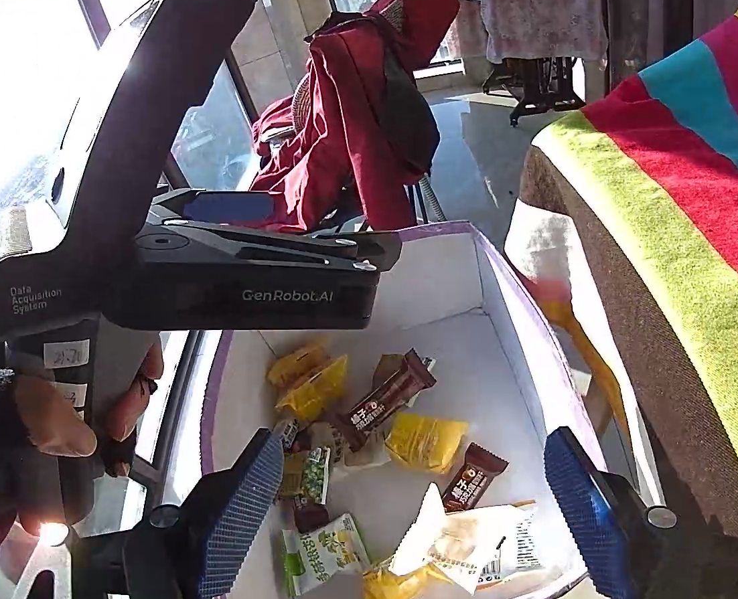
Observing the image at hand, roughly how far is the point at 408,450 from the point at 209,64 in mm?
304

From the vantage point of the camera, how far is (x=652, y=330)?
12.5 cm

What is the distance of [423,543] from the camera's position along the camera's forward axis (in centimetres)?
26.3

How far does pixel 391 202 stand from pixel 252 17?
1.391m

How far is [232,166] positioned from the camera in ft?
5.651

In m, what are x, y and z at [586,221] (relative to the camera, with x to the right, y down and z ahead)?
(0.103, -0.039, 0.175)

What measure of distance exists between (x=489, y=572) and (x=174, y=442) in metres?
0.889

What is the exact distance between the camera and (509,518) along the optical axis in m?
0.263

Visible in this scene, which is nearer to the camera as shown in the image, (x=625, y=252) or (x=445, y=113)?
(x=625, y=252)

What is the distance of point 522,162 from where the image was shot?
1490mm

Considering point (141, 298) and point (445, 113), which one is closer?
point (141, 298)

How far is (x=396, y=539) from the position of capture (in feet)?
0.974

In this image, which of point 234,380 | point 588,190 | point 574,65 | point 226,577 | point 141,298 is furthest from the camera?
point 574,65

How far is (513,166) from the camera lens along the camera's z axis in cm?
148.6

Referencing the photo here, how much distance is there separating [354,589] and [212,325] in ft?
0.897

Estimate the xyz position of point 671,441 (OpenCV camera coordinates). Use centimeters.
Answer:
(10.5, 4.9, 11.0)

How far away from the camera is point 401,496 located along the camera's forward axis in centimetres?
32.1

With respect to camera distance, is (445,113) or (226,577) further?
(445,113)

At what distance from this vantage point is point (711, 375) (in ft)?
0.314

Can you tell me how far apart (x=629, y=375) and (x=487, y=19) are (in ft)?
5.366

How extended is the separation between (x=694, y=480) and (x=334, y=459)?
0.310 meters

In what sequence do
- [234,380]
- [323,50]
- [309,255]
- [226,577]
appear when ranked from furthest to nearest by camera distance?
1. [323,50]
2. [234,380]
3. [309,255]
4. [226,577]

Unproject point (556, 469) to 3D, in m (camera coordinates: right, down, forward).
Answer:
(0.050, 0.046, 0.096)
